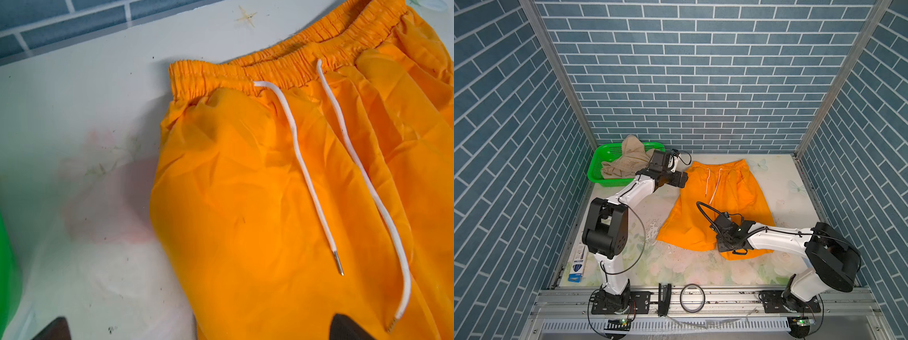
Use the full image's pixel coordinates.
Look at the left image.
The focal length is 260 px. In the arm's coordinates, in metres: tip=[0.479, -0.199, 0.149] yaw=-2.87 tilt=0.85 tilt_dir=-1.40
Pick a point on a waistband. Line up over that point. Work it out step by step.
Waistband: pixel (301, 56)
Where the gripper would land: (177, 303)
Gap right in the image: about 0.134 m
Gap up in the image: about 0.237 m
Image right, in the arm's axes = (cos(yaw), sin(yaw)) = (cos(-2.87), sin(-2.87)) = (-0.963, -0.268)
Image up, in the arm's axes = (-sin(yaw), cos(yaw)) = (0.268, -0.963)
Move = gap right * image right + gap up * image up = 0.134 * (-0.963, -0.268) + 0.237 * (0.268, -0.963) = (-0.066, -0.264) m
Goal = tip + move = (0.479, -0.199) + (-0.066, -0.264) = (0.413, -0.463) m
Length of the move = sqrt((-0.066)^2 + (-0.264)^2) = 0.272 m
Lined up already (within 0.02 m)? 0.272 >= 0.02, so no
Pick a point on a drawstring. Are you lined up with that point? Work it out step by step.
Drawstring: pixel (310, 185)
Where the gripper would land: (177, 303)
Gap right in the image: about 0.123 m
Gap up in the image: about 0.094 m
Image right, in the arm's axes = (cos(yaw), sin(yaw)) = (cos(-2.87), sin(-2.87)) = (-0.963, -0.268)
Image up, in the arm's axes = (-sin(yaw), cos(yaw)) = (0.268, -0.963)
Move = gap right * image right + gap up * image up = 0.123 * (-0.963, -0.268) + 0.094 * (0.268, -0.963) = (-0.093, -0.123) m
Goal = tip + move = (0.479, -0.199) + (-0.093, -0.123) = (0.386, -0.322) m
Length of the move = sqrt((-0.093)^2 + (-0.123)^2) = 0.154 m
Lined up (within 0.02 m)? 0.154 >= 0.02, so no
